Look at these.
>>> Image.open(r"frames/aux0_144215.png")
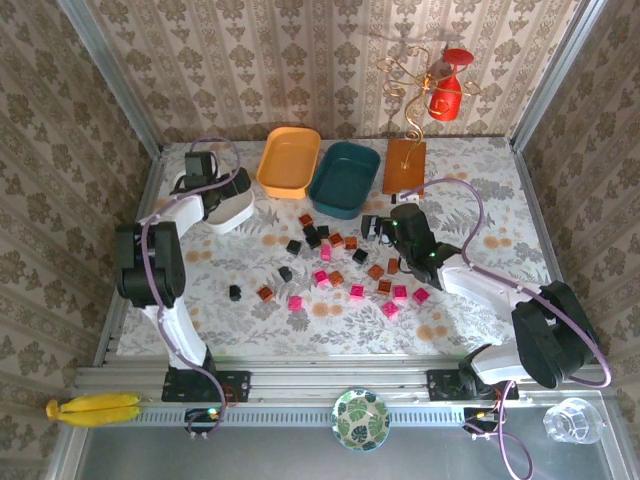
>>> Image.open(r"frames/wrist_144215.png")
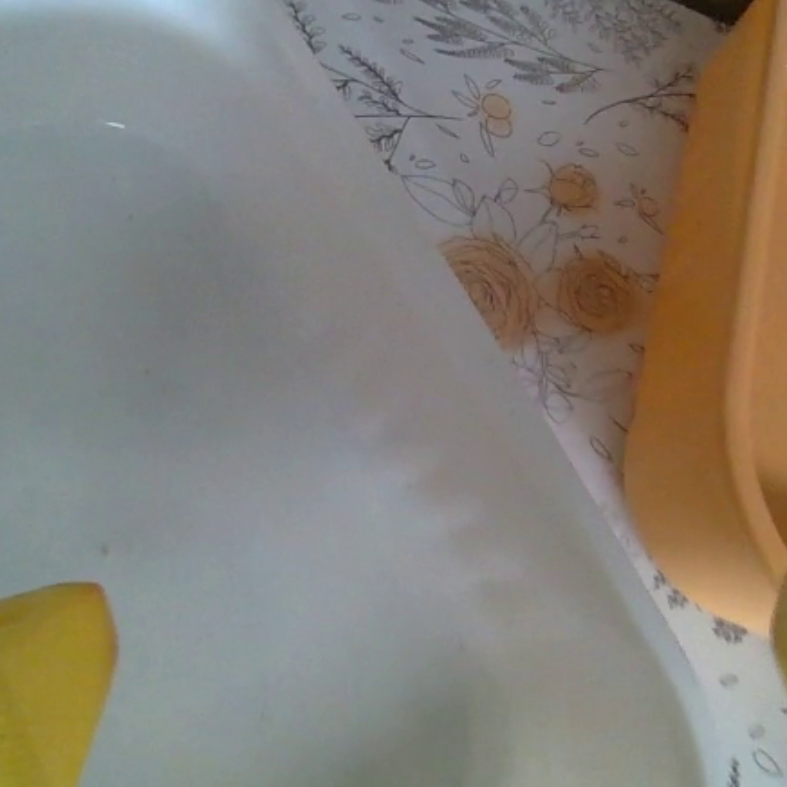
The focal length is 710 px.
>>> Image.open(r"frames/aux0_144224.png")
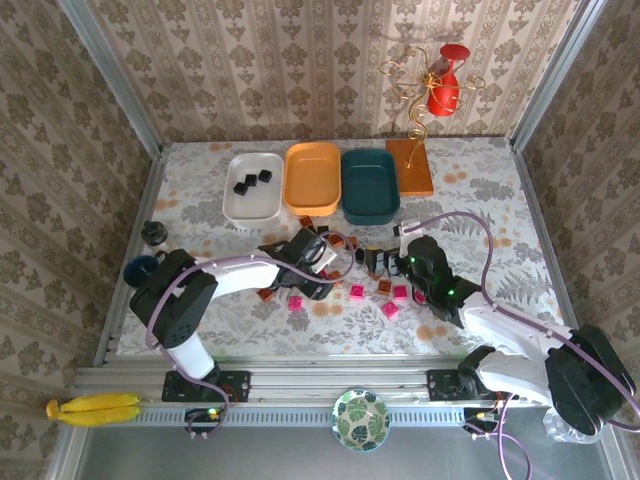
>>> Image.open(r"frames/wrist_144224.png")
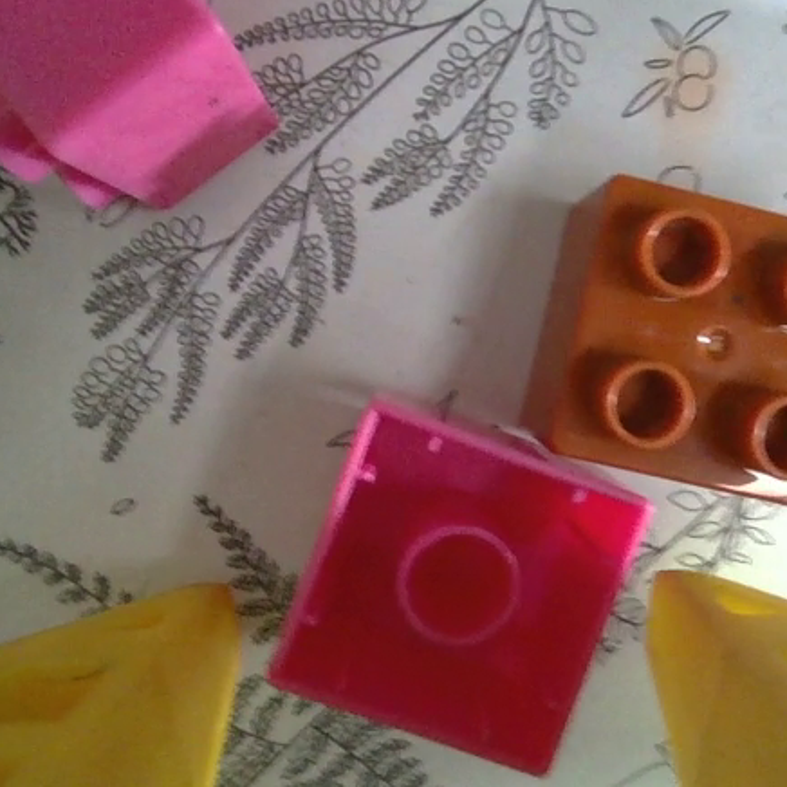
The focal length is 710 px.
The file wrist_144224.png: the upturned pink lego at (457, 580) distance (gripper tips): 0.8in
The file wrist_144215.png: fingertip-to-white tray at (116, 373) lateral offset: 3.2in to the left
